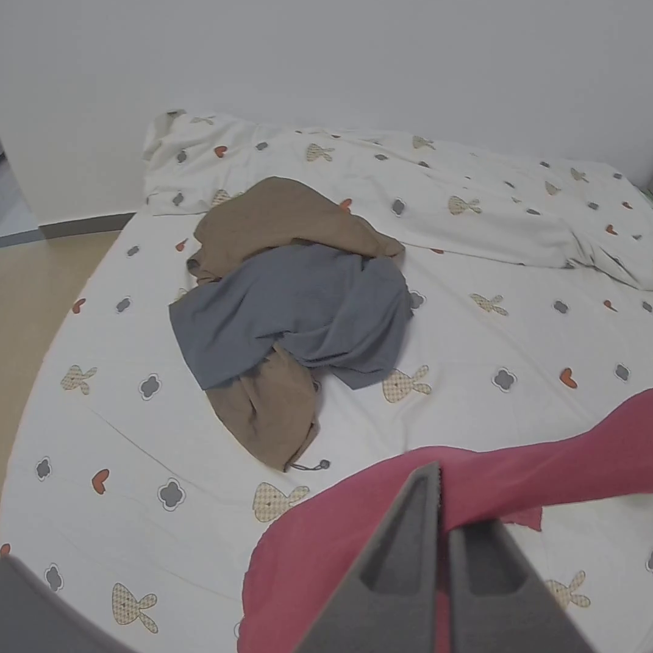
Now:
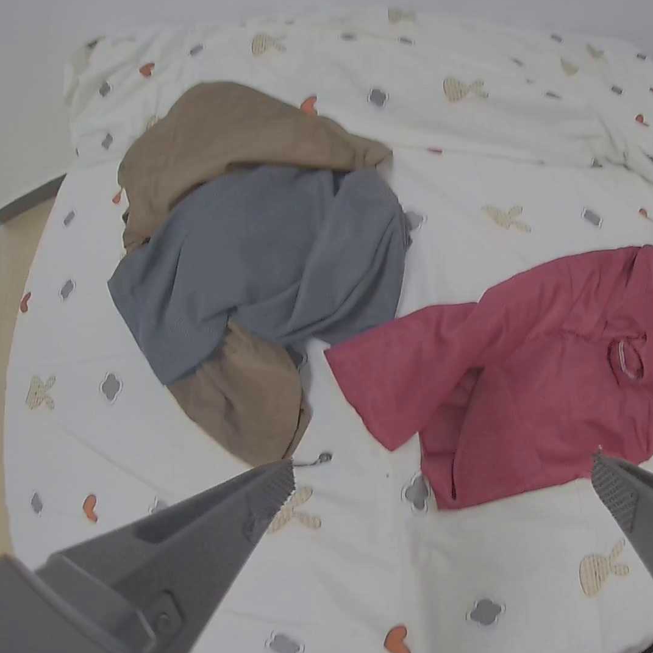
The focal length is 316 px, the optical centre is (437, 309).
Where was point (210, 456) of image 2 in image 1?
[230, 453]
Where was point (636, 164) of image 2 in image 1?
[603, 265]
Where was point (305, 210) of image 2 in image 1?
[341, 278]
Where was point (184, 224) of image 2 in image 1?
[254, 272]
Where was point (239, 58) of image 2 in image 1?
[295, 160]
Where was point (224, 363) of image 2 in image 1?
[258, 378]
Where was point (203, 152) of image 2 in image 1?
[274, 227]
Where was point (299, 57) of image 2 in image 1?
[342, 167]
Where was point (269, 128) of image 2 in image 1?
[322, 219]
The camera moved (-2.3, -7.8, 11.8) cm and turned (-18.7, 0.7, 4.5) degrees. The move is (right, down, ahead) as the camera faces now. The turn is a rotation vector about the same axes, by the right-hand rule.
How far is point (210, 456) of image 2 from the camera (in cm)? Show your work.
Same point in image 1: (230, 453)
Lens distortion: too large to triangulate
Estimated depth ~ 30.5 cm
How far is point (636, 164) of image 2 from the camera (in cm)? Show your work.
Same point in image 1: (603, 265)
Lens distortion: too large to triangulate
Estimated depth ~ 57.6 cm
